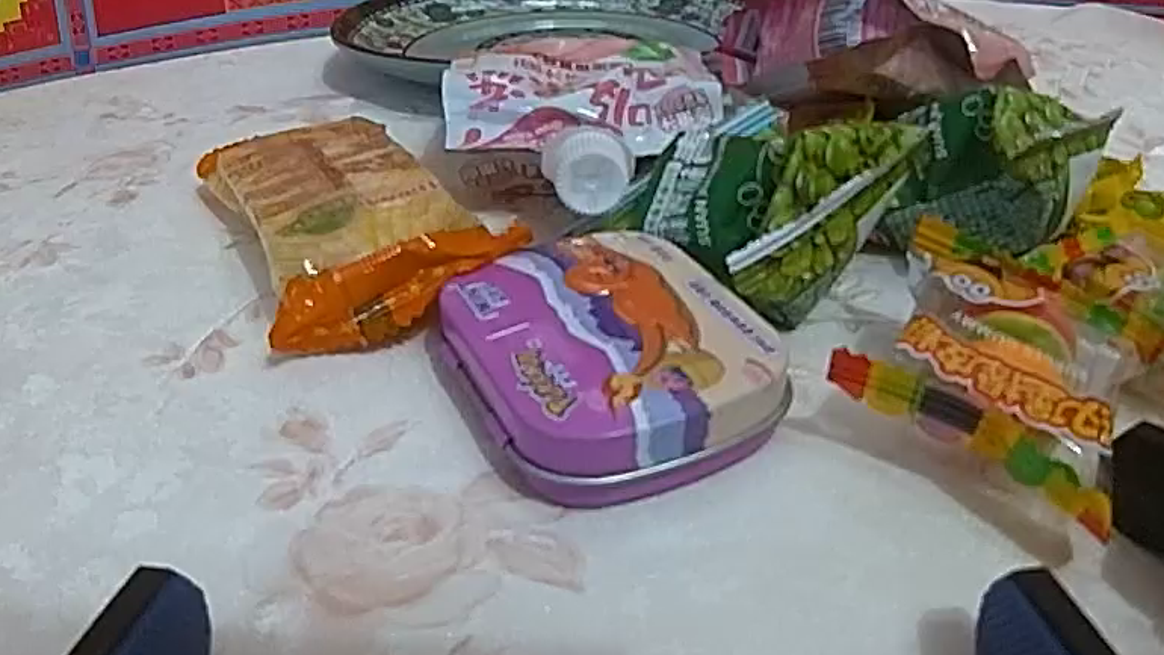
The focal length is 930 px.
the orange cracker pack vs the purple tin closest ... the purple tin
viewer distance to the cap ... 18.3 cm
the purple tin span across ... 5.1 cm
